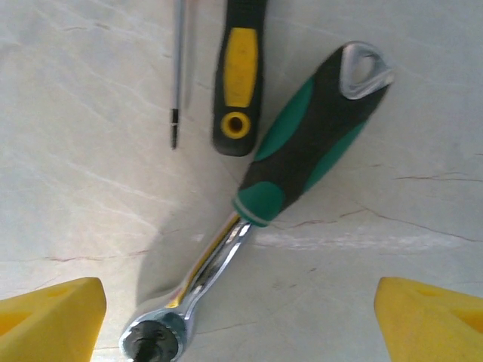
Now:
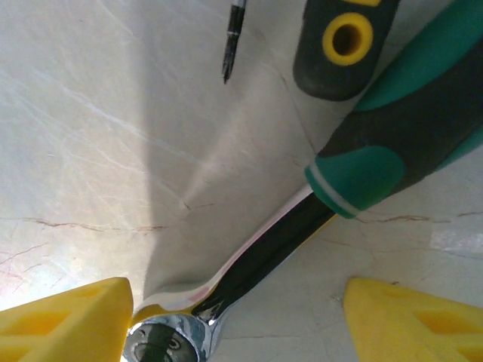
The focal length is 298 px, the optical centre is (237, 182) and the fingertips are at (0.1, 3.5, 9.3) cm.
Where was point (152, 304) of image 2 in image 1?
[142, 307]
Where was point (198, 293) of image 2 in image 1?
[175, 294]
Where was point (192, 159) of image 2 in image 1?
[160, 200]
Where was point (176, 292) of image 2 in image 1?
[159, 296]
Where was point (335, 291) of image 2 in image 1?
[275, 282]
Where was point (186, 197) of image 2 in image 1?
[160, 226]
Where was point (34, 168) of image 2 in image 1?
[49, 220]
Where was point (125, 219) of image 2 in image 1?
[118, 248]
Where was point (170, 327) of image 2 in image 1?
[157, 322]
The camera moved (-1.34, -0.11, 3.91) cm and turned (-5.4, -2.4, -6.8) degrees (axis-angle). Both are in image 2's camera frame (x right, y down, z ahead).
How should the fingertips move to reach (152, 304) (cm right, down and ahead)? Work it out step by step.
Same point in image 1: (142, 307)
Lens distortion: small
With the camera's turn undone = (142, 307) rotated by (5.4, 2.4, 6.8) degrees = (147, 263)
Shift in y = 263 - 304 = -41 px
Pixels from centre = 263 - 182 = 81 px
Depth = (focal length × move down - pixels from centre × move ahead) / shift = (298 × (-0.11) - 81 × 3.91) / (-41) = (-32.78 - 316.71) / (-41) = -349.49 / (-41) = 8.5 cm
Right of the camera = (x - centre x) × depth / focal length = (152 - 237) × 8.5 / 298 = -2.4 cm
Down from the camera = (y - centre y) × depth / focal length = (304 - 182) × 8.5 / 298 = 3.5 cm
Offset = (right, down, depth) - fingertips = (-2.4, 3.5, 8.5) - (0.1, 3.5, 9.3) = (-2.5, 0.0, -0.8) cm
Between the fingers? maybe
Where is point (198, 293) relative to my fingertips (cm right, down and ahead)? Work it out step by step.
Same point in image 1: (175, 294)
Lens distortion: small
With the camera's turn undone = (175, 294) rotated by (5.4, 2.4, 6.8) degrees = (179, 255)
Shift in y = 255 - 293 = -38 px
Pixels from centre = 255 - 182 = 73 px
Depth = (focal length × move down - pixels from centre × move ahead) / shift = (298 × (-0.11) - 73 × 3.91) / (-38) = (-32.78 - 285.43) / (-38) = -318.21 / (-38) = 8.4 cm
Right of the camera = (x - centre x) × depth / focal length = (198 - 237) × 8.4 / 298 = -1.1 cm
Down from the camera = (y - centre y) × depth / focal length = (293 - 182) × 8.4 / 298 = 3.1 cm
Offset = (right, down, depth) - fingertips = (-1.1, 3.1, 8.4) - (0.1, 3.5, 9.3) = (-1.2, -0.4, -0.9) cm
Between the fingers? yes
